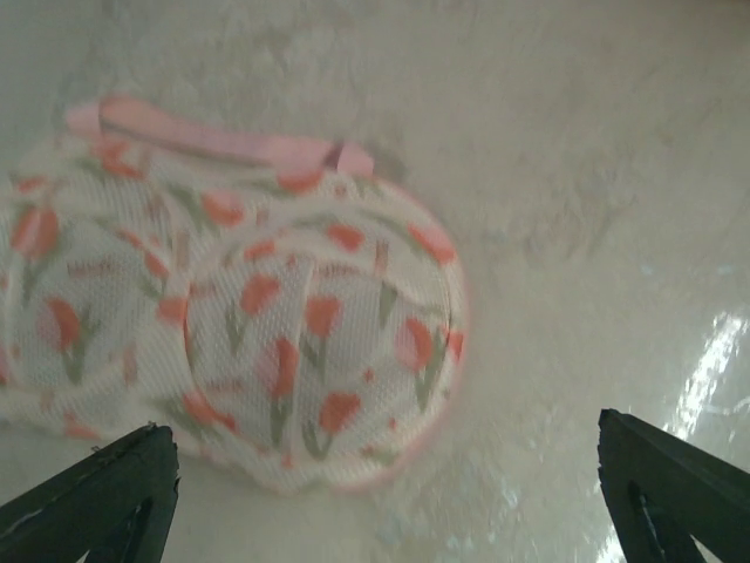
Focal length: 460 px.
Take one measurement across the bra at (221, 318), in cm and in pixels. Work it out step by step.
Actual size ≈ 20.2 cm
Edge pixels: (193, 454), (260, 136)
Size in pixels = sqrt((260 - 193)^2 + (454 - 136)^2) = 325 px
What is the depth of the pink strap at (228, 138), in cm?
30.2
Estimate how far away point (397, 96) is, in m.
0.311
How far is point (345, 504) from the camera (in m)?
0.240
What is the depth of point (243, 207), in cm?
25.6
